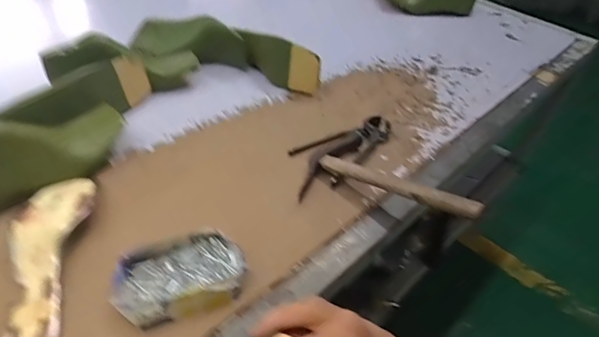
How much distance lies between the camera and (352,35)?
1111 millimetres

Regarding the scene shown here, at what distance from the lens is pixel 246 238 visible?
47.9cm

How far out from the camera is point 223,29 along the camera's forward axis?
0.711 metres

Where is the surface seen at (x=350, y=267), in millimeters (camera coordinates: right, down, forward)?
(59, 113, 463)

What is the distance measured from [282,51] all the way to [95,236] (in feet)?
1.374

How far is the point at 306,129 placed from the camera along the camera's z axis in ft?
2.116

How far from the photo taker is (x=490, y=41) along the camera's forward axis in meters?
1.044

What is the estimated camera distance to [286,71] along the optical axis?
0.710 metres

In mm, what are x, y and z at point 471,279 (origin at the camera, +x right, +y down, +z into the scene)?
(523, 338, 1239)

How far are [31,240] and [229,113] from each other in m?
0.339

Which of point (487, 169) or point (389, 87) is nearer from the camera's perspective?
point (389, 87)

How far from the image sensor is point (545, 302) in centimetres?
122.2

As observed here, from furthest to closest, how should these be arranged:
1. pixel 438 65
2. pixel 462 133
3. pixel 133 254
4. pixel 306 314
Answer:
pixel 438 65, pixel 462 133, pixel 133 254, pixel 306 314

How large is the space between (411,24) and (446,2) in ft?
0.507

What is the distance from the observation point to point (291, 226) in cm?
50.3

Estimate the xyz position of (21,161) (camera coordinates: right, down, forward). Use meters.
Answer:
(-0.321, -0.008, 0.461)

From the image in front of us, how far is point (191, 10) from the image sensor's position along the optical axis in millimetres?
1396

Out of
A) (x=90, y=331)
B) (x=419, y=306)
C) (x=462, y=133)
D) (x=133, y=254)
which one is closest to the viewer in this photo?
(x=90, y=331)

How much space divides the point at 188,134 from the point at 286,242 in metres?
0.248

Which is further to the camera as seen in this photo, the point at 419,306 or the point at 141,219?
the point at 419,306

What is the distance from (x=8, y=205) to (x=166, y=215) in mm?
179

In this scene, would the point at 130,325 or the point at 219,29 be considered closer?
the point at 130,325

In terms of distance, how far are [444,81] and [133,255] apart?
650 millimetres
